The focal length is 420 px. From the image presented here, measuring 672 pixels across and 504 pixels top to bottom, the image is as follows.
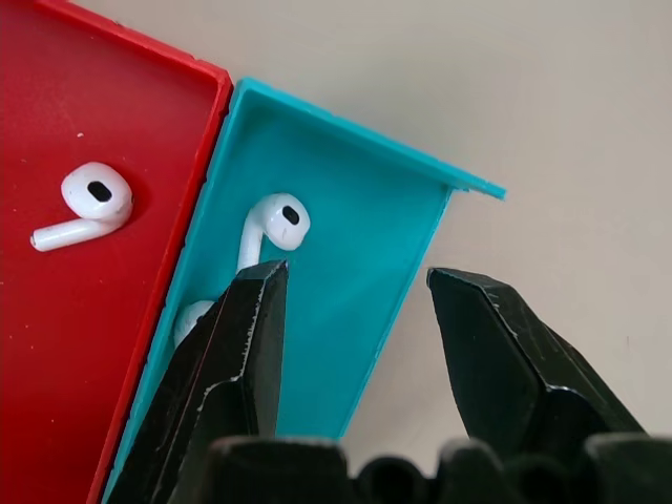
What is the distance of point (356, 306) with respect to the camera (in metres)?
0.14

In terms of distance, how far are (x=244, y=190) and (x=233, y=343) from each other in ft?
0.21

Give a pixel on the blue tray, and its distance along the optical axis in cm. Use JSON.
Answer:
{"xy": [347, 347], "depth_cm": 14.0}

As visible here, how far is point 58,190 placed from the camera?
0.11 metres

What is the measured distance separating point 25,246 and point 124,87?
0.174 feet

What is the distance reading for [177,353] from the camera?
0.217 feet

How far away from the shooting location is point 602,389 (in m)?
0.06

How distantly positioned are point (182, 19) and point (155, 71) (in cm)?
1.6

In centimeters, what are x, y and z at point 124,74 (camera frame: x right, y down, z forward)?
(-5.4, -4.7, 10.8)

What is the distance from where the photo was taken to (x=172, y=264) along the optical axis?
120 mm

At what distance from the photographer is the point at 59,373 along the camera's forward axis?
127mm

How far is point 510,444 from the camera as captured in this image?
0.219 feet

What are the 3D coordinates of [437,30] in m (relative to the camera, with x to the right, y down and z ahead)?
(0.033, -0.067, 0.126)

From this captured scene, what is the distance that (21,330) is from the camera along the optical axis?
0.400 ft

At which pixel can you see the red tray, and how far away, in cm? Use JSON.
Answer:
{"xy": [62, 347], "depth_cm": 12.5}

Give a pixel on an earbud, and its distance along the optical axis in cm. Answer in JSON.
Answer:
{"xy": [276, 223], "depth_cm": 11.7}

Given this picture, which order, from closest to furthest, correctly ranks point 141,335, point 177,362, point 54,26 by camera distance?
point 177,362, point 54,26, point 141,335

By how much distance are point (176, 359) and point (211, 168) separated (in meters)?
0.06

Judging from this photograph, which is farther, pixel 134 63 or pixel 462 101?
pixel 462 101

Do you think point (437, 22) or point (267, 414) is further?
point (437, 22)
